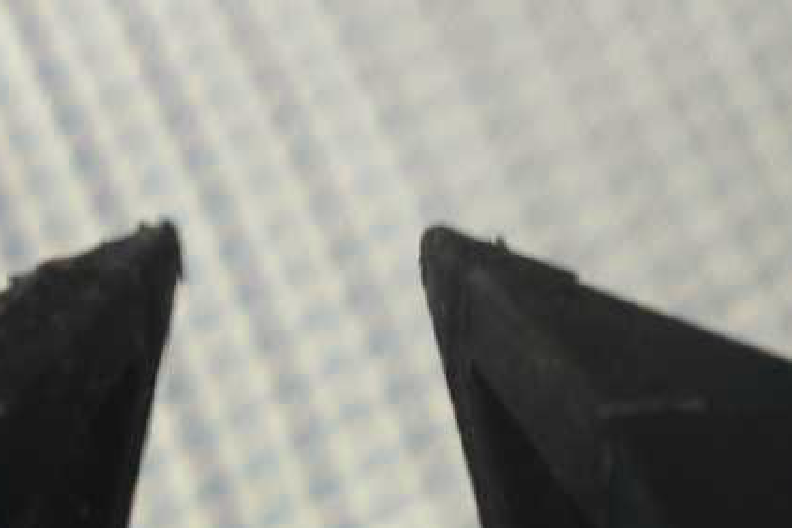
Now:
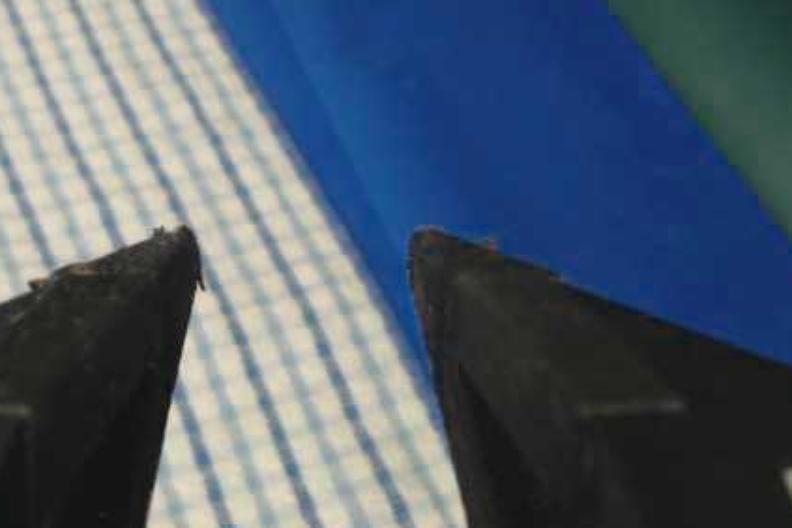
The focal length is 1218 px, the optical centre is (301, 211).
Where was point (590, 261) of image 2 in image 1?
out of view
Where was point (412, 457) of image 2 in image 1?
out of view
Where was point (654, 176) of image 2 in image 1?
out of view
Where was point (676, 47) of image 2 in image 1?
out of view
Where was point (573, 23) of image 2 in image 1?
out of view
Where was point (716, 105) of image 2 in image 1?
out of view
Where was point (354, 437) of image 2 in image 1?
out of view
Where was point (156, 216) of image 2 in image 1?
out of view
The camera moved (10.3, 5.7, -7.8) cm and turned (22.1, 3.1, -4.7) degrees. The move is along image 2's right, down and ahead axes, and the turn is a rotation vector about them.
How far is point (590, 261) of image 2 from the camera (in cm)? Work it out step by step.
Match in image 1: out of view, so can't triangulate
Estimated depth ≈ 47.6 cm
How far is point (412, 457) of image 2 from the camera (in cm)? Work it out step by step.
Match in image 1: out of view, so can't triangulate
Estimated depth ≈ 40.7 cm
